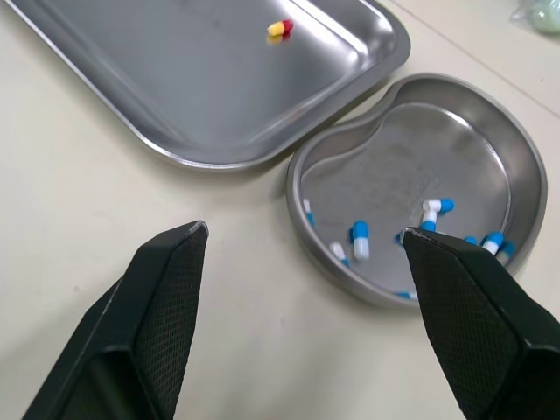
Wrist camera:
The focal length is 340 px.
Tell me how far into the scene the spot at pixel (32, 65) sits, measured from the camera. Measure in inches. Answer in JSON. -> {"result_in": 7.3}
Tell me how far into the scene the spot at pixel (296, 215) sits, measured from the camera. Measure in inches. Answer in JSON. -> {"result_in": 6.1}
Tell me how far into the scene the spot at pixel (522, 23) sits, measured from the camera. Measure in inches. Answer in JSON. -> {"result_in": 13.5}
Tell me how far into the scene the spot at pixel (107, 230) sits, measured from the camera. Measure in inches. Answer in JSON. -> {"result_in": 6.0}
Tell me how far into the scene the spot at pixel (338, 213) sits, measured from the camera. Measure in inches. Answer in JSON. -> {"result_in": 7.1}
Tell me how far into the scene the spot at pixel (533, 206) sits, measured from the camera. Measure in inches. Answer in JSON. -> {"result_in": 7.7}
